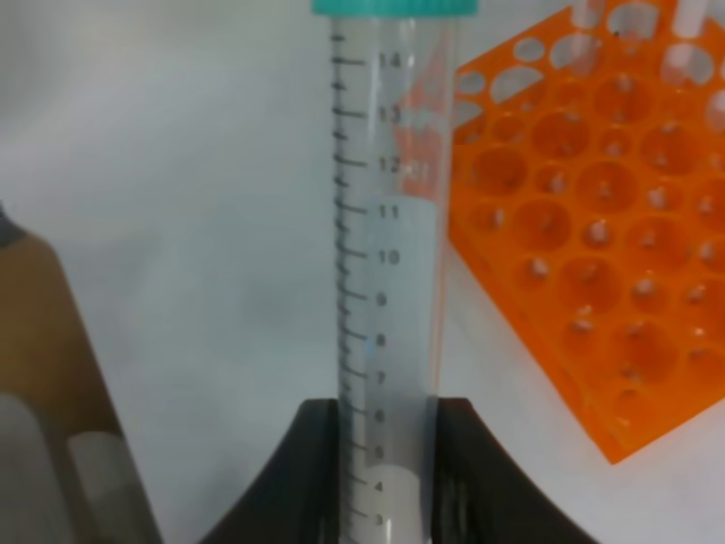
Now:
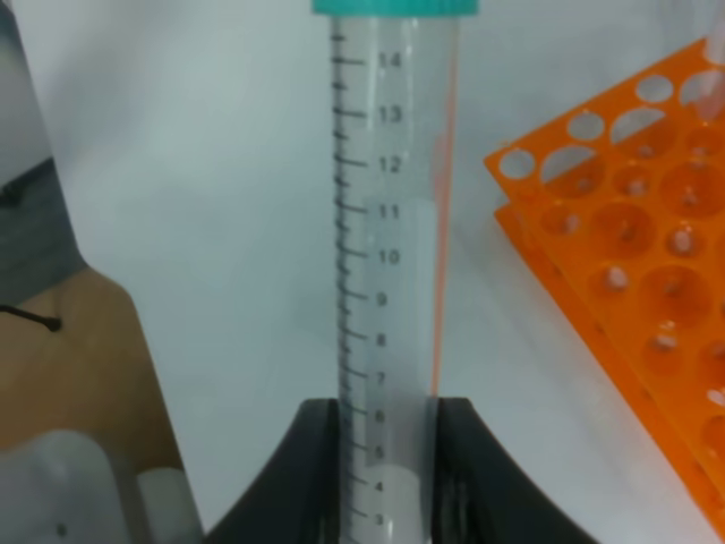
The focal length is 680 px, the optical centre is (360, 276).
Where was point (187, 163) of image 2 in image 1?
[109, 125]
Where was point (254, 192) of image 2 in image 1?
[175, 151]
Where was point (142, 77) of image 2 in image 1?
[61, 43]
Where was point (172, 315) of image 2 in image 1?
[98, 269]
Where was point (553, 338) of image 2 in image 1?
[449, 275]
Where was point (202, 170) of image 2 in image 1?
[123, 132]
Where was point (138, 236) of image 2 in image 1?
[62, 195]
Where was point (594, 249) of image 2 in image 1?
[476, 189]
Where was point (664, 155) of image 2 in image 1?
[536, 108]
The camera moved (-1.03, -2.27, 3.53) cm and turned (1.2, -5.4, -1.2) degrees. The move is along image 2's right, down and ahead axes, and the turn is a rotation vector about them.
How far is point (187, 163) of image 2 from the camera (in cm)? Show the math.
Same point in image 1: (109, 125)
Lens distortion: small
Without the rotation = (109, 125) rotated by (-1.2, 5.4, 1.2) degrees = (183, 140)
Disparity in y = 140 - 163 = -23 px
Pixels from centre = 140 - 276 = -136 px
Depth = (focal length * move down - pixels from centre * move ahead) / disparity = (680 * (-2.27) - (-136) * 3.53) / (-23) = (-1543.6 - (-480.08)) / (-23) = -1063.52 / (-23) = 46.2 cm
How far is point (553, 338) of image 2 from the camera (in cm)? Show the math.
Same point in image 1: (449, 275)
Lens distortion: small
Without the rotation = (449, 275) rotated by (-1.2, 5.4, 1.2) degrees = (515, 292)
Disparity in y = 292 - 338 = -46 px
Pixels from centre = 292 - 276 = 16 px
Depth = (focal length * move down - pixels from centre * move ahead) / disparity = (680 * (-2.27) - 16 * 3.53) / (-46) = (-1543.6 - 56.48) / (-46) = -1600.08 / (-46) = 34.8 cm
